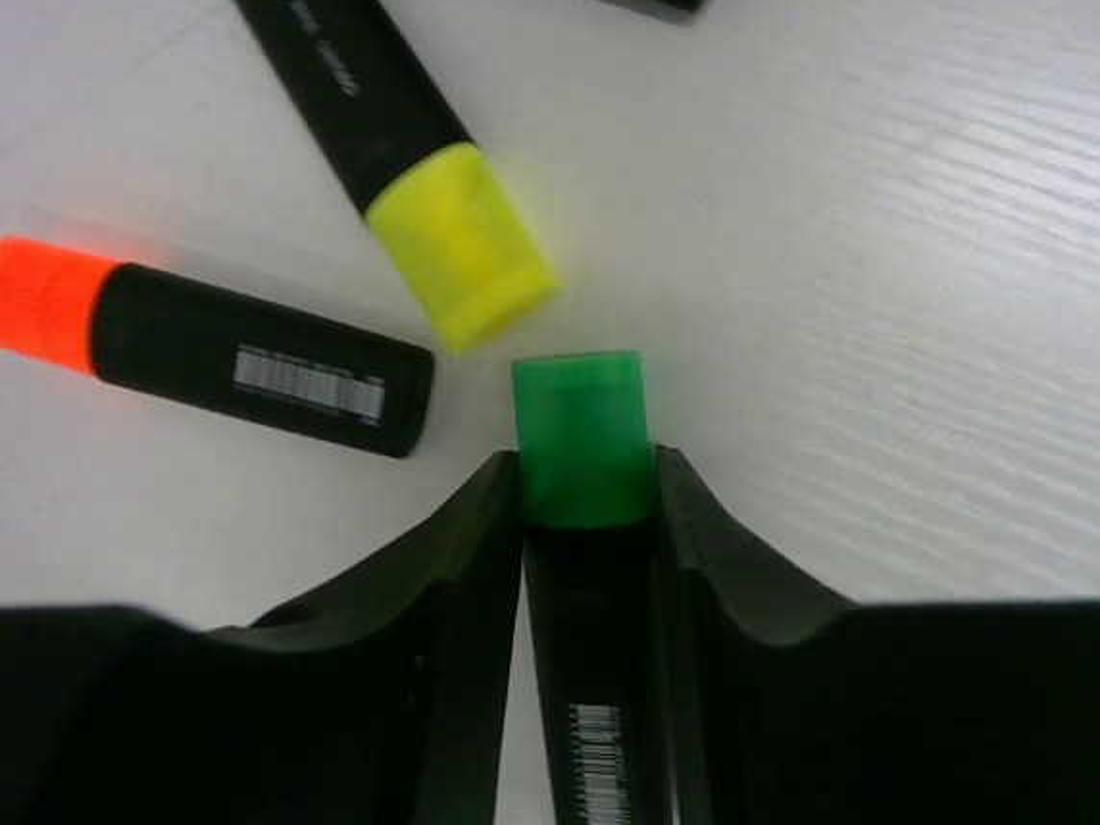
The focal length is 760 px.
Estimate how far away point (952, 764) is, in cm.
2.9
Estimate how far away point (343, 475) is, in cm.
16.8
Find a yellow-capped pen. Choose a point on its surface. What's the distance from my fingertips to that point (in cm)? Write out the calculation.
Where the fingertips would meet: at (592, 467), depth: about 14.9 cm
Yellow-capped pen: at (408, 162), depth: about 13.9 cm
Forward = object depth - fingertip depth = 13.9 - 14.9 = -1.0 cm
Right of the fingertips: about -3.3 cm
Down from the fingertips: about -5.7 cm
Distance = sqrt(forward^2 + right^2 + down^2) = sqrt((-1.0)^2 + (-3.3)^2 + (-5.7)^2) = 6.7 cm
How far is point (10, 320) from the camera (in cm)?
16.2
